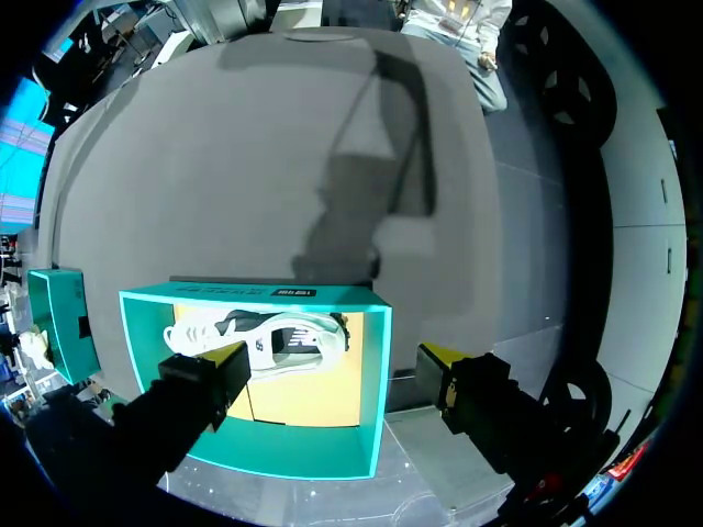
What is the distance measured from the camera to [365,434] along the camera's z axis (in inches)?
12.14

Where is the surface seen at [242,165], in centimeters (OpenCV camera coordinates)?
(-17.7, -17.1, 35.4)

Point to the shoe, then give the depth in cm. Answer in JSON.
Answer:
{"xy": [270, 339], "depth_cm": 26.6}

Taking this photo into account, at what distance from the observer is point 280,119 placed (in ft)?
1.160

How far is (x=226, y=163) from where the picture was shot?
1.153ft

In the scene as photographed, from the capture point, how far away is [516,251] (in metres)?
1.210

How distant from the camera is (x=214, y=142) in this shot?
347 millimetres

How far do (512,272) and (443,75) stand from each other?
130.5 centimetres

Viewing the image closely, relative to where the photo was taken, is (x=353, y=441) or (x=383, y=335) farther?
(x=353, y=441)

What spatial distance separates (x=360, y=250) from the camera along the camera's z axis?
37.3 cm

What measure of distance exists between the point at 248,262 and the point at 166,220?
0.667 feet

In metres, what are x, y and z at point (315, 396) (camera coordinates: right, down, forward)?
(-0.051, 0.245, 0.373)

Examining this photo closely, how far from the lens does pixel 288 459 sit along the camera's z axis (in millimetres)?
279

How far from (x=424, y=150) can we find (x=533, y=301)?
1.575m

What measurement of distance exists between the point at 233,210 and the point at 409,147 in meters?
0.328

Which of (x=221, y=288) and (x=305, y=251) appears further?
(x=305, y=251)

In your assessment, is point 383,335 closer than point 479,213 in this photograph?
Yes

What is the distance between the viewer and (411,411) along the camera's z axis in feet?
1.257
